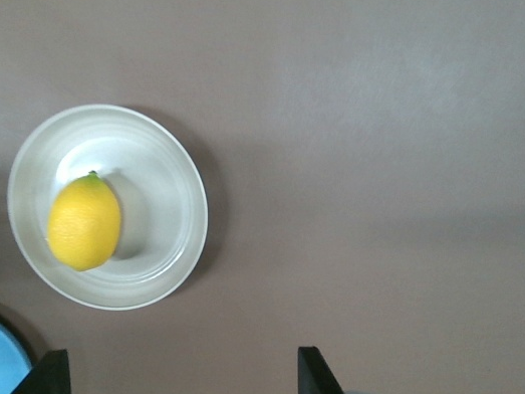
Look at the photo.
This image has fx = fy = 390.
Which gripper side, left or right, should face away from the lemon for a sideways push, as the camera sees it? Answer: right
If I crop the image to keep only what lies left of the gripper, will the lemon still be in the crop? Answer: yes
